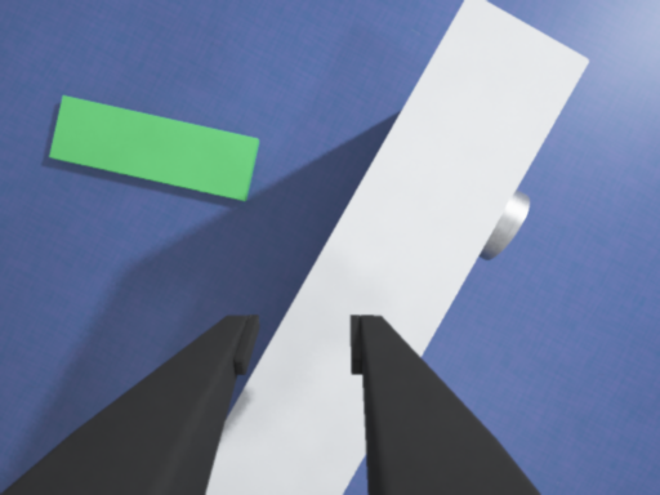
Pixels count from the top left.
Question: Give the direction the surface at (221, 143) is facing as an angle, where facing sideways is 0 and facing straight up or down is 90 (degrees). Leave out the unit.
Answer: 90

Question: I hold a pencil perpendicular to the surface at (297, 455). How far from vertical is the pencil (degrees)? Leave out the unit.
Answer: 0

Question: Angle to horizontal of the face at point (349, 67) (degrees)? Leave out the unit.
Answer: 0

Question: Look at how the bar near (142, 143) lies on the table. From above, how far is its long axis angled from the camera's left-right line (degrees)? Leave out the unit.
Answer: 13

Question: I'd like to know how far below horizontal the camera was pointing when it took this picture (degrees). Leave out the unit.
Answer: 90

